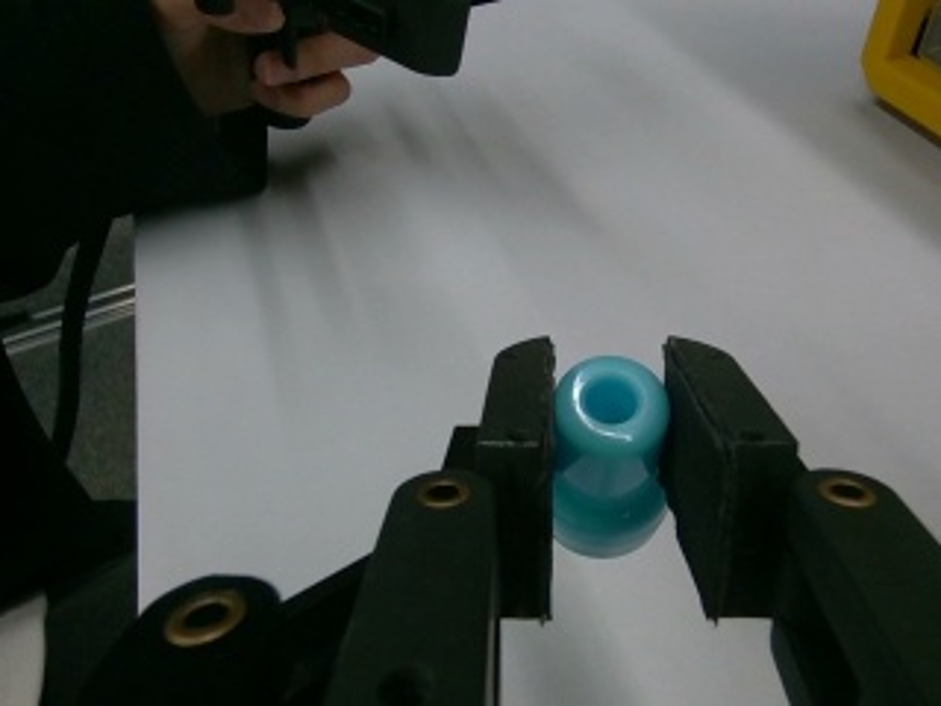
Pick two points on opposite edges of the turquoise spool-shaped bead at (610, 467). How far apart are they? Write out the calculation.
Physical size ≈ 3.2 cm
Endpoints: (607, 558), (614, 358)
Apparent size = √((614 − 607)² + (558 − 358)²) = 200 px
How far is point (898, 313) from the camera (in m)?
0.228
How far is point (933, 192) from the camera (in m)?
0.270
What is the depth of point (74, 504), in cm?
36.2
